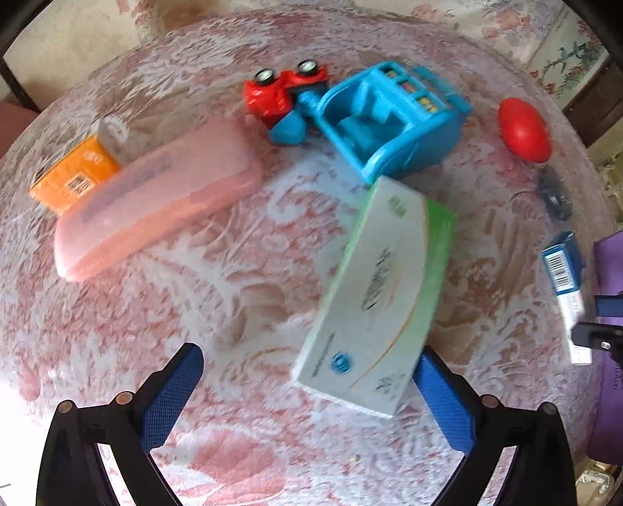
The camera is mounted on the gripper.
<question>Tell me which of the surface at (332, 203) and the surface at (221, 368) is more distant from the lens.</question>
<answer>The surface at (332, 203)</answer>
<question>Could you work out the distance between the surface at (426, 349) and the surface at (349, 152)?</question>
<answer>8.9 cm</answer>
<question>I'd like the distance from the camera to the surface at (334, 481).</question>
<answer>7.8 cm</answer>
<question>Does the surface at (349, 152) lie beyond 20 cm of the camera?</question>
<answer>No</answer>
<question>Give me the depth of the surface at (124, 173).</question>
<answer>9.8 cm</answer>
